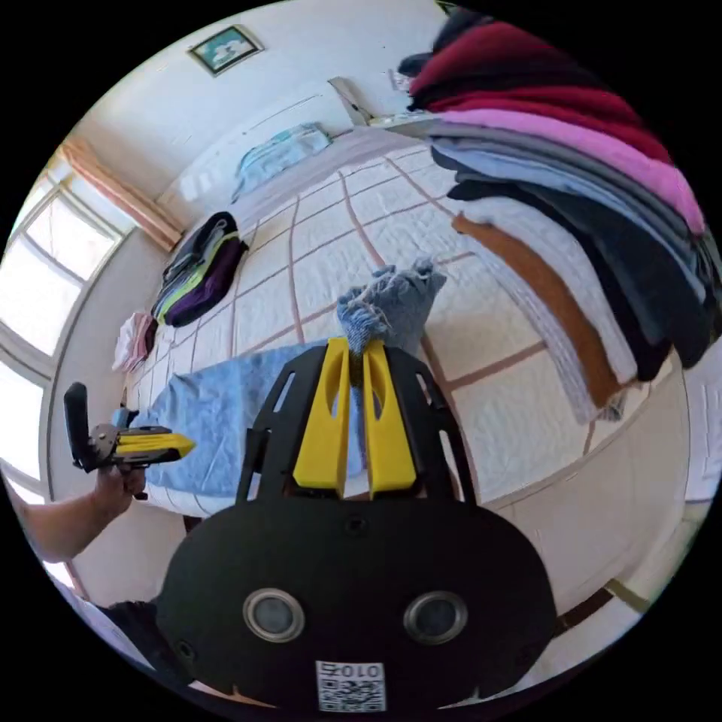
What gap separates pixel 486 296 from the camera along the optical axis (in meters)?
0.27

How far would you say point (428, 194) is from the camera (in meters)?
0.38

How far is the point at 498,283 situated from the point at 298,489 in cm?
34.9

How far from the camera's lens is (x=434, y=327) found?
0.28 meters

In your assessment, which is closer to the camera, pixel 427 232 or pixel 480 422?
pixel 480 422

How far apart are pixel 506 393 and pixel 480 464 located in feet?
0.29

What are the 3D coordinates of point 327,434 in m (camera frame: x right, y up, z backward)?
(-0.013, -0.023, -0.073)

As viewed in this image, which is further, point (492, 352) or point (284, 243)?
point (284, 243)

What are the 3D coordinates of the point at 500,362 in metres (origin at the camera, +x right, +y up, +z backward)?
(0.171, 0.010, -0.232)

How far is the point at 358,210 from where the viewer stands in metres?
0.43

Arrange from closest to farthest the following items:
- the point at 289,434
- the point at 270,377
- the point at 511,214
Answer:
the point at 289,434
the point at 511,214
the point at 270,377

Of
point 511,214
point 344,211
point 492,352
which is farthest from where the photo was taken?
point 344,211

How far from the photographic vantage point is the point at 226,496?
29.2 cm

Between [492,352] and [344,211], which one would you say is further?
[344,211]

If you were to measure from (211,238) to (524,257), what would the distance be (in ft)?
2.48

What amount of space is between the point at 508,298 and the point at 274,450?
0.33m

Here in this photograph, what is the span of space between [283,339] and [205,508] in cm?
40.0

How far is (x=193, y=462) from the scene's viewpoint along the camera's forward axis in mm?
332

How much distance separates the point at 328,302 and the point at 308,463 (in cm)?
32.9

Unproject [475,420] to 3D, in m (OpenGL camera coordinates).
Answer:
(0.130, -0.058, -0.222)

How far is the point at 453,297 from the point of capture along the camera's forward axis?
0.28 meters

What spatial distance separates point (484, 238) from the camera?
23.5 cm

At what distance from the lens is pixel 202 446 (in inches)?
13.17
